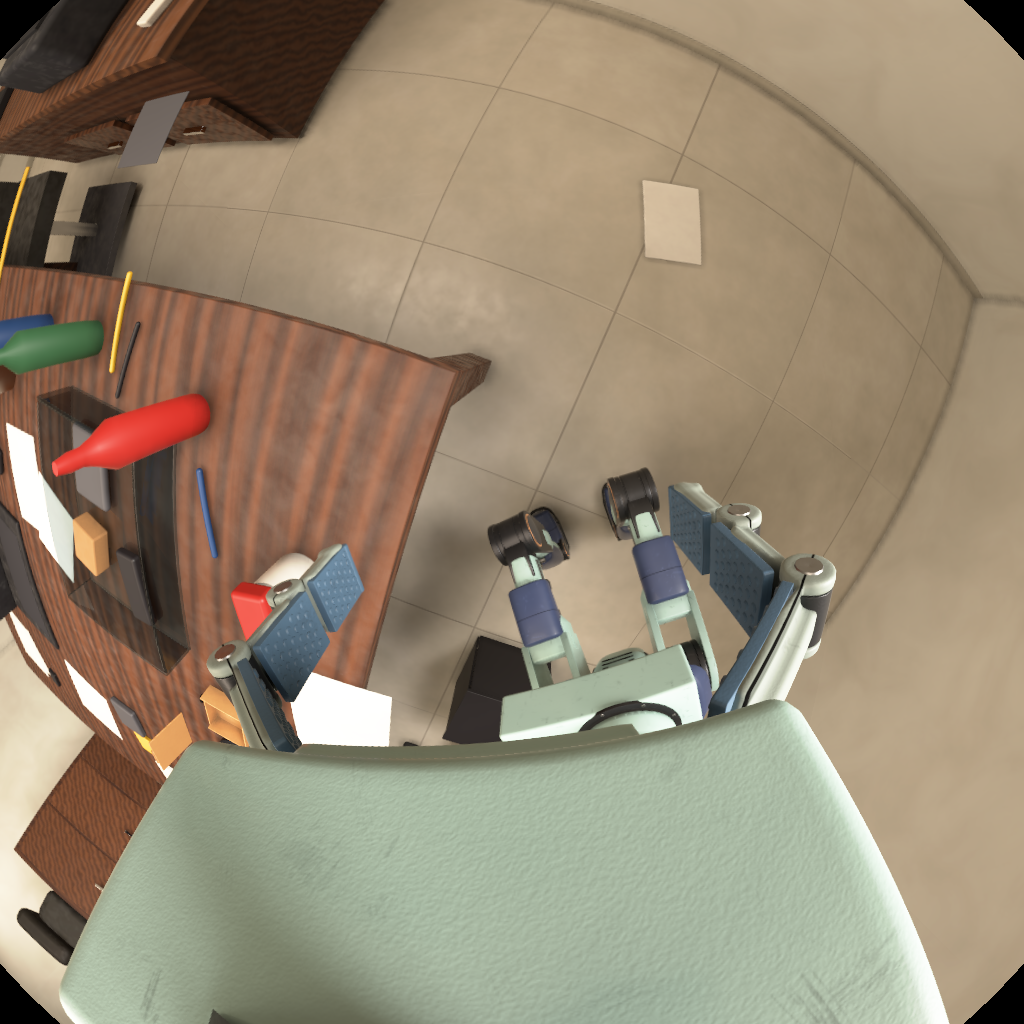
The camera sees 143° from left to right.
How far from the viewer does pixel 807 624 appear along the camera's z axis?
78 mm

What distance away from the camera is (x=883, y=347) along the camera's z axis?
0.99 metres

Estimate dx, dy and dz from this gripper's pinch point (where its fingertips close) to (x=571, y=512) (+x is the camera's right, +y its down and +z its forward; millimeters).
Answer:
(194, -11, 1150)

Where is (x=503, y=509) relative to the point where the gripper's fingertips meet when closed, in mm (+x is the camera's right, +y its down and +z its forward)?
(-25, -20, 1158)

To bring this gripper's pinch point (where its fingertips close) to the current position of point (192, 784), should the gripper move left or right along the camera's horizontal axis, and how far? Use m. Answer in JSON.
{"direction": "left", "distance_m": 0.045}

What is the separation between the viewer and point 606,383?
115.3cm

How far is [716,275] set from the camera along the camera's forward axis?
39.06 inches

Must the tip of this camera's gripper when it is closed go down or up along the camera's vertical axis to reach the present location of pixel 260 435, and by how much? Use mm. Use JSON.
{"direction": "up", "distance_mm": 118}

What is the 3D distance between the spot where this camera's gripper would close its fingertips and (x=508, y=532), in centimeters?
70.5

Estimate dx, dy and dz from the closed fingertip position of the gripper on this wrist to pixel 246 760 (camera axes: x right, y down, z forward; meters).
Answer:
(-0.036, 0.024, -0.126)

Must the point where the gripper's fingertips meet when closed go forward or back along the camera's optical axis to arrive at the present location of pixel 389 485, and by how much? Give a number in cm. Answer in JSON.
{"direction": "forward", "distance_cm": 33.8}

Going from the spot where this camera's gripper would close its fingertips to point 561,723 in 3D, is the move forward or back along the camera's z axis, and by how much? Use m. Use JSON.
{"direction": "forward", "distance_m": 0.313}

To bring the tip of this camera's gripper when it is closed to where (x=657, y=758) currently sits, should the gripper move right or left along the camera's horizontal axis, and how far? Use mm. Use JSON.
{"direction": "right", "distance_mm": 18}

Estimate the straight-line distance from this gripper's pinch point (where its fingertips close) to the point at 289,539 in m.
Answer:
0.50

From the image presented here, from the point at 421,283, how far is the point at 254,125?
816mm

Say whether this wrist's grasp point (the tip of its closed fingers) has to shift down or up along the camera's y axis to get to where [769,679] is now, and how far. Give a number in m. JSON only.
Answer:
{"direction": "down", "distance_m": 0.021}

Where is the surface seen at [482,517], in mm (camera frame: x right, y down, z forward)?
(-96, 18, 1343)

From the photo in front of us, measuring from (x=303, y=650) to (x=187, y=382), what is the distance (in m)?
0.58

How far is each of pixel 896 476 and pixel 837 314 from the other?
0.75 meters

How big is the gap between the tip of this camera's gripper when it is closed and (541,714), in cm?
43.0
